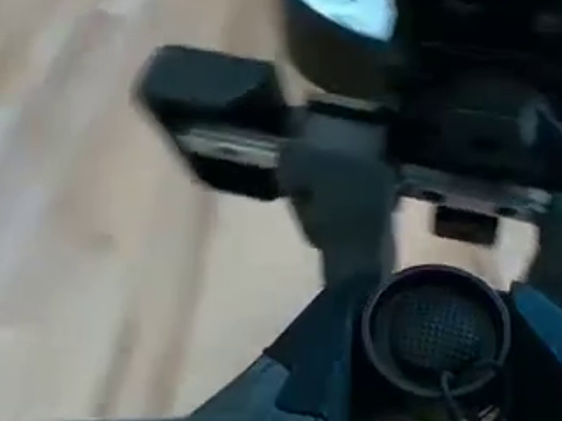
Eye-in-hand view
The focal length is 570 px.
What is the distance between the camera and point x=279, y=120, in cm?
approximately 16 cm
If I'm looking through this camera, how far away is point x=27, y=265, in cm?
approximately 27 cm
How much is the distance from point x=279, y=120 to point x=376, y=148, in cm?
approximately 3 cm
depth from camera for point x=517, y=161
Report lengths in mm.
approximately 136 mm
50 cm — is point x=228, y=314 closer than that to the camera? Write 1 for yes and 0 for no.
1
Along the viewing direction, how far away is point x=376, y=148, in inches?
approximately 6 in
